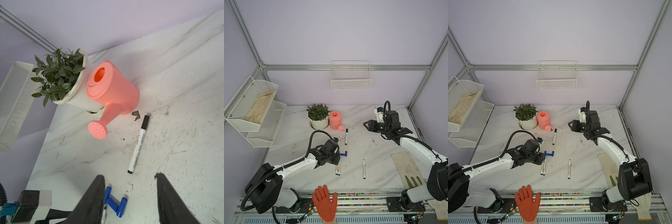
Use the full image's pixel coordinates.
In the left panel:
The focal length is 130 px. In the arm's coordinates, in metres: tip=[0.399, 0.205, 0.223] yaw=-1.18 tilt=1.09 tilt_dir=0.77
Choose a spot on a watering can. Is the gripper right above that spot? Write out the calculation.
Watering can: pixel (112, 89)
Where the gripper would land: (187, 181)
Error right in the image ~ -0.102 m
Error up in the image ~ 0.175 m
Image right, in the arm's axes = (cos(yaw), sin(yaw)) = (cos(-1.18), sin(-1.18)) = (0.381, -0.925)
Image up, in the arm's axes = (-sin(yaw), cos(yaw)) = (0.925, 0.381)
Move = error right * image right + error up * image up = -0.102 * (0.381, -0.925) + 0.175 * (0.925, 0.381) = (0.123, 0.161) m
New position = tip + move = (0.399, 0.205) + (0.123, 0.161) = (0.522, 0.366) m
Length of the move = sqrt(0.123**2 + 0.161**2) = 0.203 m
Lined up (within 0.02 m)? 0.203 >= 0.02, so no
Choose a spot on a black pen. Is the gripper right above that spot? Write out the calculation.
Black pen: pixel (137, 144)
Where the gripper would land: (187, 181)
Error right in the image ~ -0.096 m
Error up in the image ~ 0.075 m
Image right, in the arm's axes = (cos(yaw), sin(yaw)) = (cos(-1.18), sin(-1.18)) = (0.381, -0.925)
Image up, in the arm's axes = (-sin(yaw), cos(yaw)) = (0.925, 0.381)
Move = error right * image right + error up * image up = -0.096 * (0.381, -0.925) + 0.075 * (0.925, 0.381) = (0.033, 0.117) m
New position = tip + move = (0.399, 0.205) + (0.033, 0.117) = (0.432, 0.322) m
Length of the move = sqrt(0.033**2 + 0.117**2) = 0.122 m
Lined up (within 0.02 m)? 0.122 >= 0.02, so no
